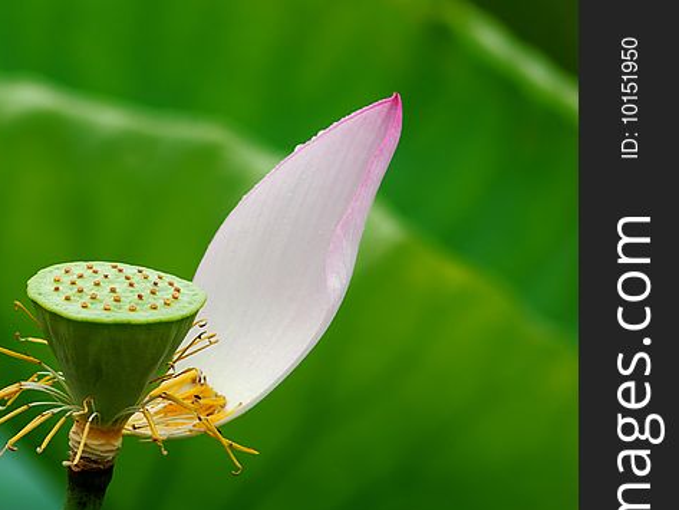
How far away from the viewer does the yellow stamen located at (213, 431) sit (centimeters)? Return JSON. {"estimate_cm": 50.6}
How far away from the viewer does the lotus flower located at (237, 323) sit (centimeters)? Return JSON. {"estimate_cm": 48.5}
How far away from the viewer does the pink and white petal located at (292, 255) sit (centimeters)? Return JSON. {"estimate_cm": 47.8}
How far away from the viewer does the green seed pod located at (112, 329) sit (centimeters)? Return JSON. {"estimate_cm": 46.3}
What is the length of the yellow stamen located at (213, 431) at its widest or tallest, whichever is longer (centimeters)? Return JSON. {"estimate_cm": 2.6}
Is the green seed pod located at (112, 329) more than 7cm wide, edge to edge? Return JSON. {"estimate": false}
